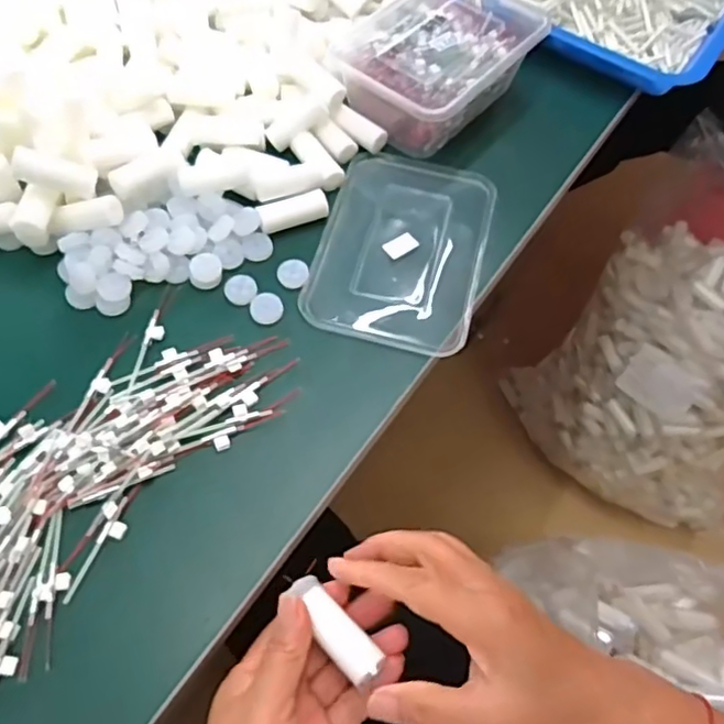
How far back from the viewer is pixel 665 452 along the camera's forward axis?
974 mm

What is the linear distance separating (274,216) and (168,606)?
26.2 centimetres

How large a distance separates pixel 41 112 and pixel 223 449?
9.86 inches

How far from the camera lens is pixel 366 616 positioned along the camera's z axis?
35.1 cm

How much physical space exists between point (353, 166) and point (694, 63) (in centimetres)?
31.7

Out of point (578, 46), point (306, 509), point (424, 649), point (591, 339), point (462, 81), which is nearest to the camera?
point (424, 649)

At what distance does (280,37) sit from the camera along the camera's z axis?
1.772 ft

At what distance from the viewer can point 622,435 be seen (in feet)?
3.217

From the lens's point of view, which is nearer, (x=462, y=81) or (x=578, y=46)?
(x=462, y=81)

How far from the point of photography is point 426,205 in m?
0.499

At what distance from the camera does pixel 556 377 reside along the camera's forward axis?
3.645 ft

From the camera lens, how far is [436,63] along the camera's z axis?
1.676ft

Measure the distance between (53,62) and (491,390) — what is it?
35.64 inches

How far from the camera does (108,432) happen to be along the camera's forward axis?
1.257 feet

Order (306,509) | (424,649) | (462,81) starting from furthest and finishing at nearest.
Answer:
(462,81) → (306,509) → (424,649)

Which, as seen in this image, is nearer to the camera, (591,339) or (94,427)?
(94,427)

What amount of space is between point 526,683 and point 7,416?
31.8cm

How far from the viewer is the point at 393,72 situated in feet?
1.673

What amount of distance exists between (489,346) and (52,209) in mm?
997

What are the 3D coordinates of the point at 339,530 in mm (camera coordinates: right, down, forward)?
(-22, 160, 642)

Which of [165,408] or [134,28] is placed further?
[134,28]

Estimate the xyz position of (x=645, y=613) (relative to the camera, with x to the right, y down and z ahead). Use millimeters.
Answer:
(289, 257, 696)

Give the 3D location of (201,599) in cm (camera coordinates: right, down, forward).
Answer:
(-8.5, 12.5, 35.7)
